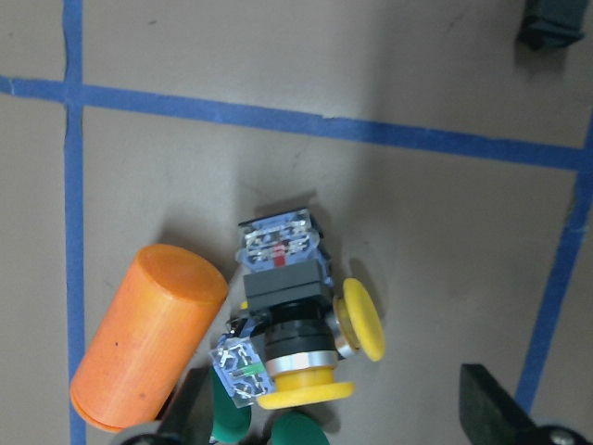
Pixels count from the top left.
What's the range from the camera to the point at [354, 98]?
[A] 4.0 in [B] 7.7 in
[B]
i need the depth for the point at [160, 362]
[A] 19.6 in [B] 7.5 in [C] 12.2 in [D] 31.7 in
[B]
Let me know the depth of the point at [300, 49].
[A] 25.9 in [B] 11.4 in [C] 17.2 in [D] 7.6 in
[D]
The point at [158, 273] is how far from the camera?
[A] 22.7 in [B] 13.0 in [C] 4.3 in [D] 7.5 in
[D]
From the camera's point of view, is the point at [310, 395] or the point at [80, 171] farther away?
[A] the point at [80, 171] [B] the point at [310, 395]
[A]
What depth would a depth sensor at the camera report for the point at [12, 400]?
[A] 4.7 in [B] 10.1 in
[B]
